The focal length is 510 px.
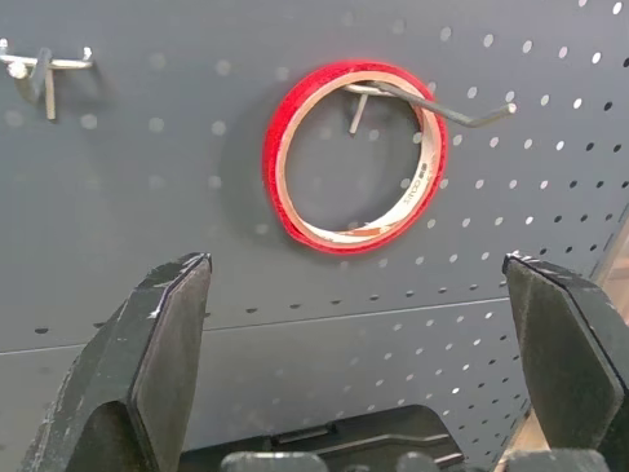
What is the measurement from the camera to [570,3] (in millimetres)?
248

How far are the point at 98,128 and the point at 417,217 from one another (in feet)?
0.503

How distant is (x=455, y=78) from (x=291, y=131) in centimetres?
8.9

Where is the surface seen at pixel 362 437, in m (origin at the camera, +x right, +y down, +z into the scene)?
(0.031, 0.131, 0.330)

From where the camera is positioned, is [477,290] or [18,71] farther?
[477,290]

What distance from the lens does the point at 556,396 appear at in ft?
0.323

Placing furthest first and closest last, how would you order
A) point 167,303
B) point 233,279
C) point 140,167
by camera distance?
1. point 233,279
2. point 140,167
3. point 167,303

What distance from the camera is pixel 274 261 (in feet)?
0.846

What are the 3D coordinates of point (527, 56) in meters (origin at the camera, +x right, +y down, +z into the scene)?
(0.106, -0.089, 0.254)

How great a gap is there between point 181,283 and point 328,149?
0.487ft

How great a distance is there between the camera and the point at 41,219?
20.6cm

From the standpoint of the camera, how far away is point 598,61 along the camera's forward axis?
27.3 centimetres

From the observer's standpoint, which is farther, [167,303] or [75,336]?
[75,336]

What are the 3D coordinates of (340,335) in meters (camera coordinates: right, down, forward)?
(0.015, 0.058, 0.299)

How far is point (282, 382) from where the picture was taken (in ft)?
0.985

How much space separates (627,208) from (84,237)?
0.337 meters

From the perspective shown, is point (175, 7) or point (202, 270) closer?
point (202, 270)

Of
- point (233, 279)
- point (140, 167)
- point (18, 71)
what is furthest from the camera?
point (233, 279)

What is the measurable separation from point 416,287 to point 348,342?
52mm

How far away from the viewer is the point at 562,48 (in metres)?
0.260

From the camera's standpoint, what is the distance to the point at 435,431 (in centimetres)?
34.5

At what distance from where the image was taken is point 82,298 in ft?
0.751

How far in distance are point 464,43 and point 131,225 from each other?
6.77 inches
